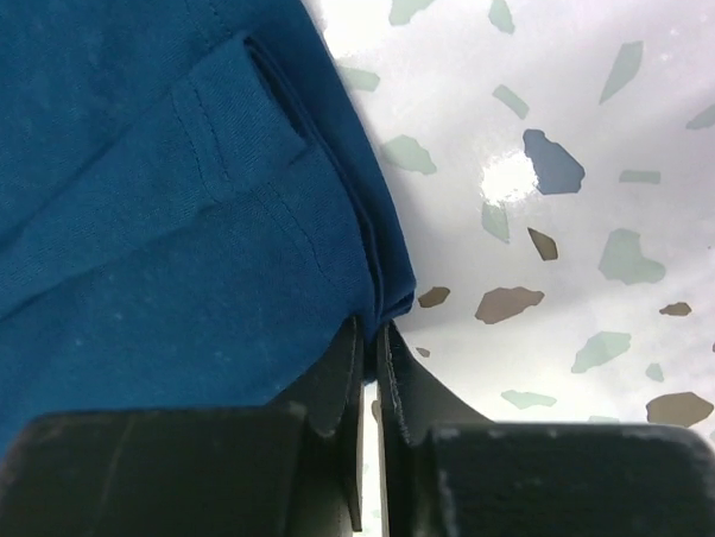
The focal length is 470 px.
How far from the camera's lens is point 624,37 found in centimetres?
10.9

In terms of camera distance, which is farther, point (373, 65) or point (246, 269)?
point (246, 269)

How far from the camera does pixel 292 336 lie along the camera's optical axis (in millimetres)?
153

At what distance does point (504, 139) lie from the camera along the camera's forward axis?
12.3 cm

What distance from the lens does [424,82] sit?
0.12 metres

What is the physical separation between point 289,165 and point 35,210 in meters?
0.08

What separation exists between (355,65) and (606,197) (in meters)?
0.08

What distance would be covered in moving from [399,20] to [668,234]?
94 mm

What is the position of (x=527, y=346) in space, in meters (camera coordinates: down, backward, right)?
(0.025, -0.149, 0.055)

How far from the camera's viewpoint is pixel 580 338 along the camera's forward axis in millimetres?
146

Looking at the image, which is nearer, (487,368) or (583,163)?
(583,163)

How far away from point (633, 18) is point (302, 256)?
0.10 m

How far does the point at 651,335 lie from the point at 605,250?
0.115ft

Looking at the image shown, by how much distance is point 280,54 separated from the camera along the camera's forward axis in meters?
0.12

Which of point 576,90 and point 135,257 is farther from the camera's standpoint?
point 135,257

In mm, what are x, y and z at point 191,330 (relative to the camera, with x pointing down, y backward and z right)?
(21, -157, -55)

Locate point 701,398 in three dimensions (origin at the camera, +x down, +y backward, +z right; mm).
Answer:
(44, -150, 115)

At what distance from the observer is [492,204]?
0.13 meters

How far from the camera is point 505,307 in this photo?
0.14m

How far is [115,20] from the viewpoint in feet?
0.40

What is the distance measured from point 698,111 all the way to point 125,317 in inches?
6.99
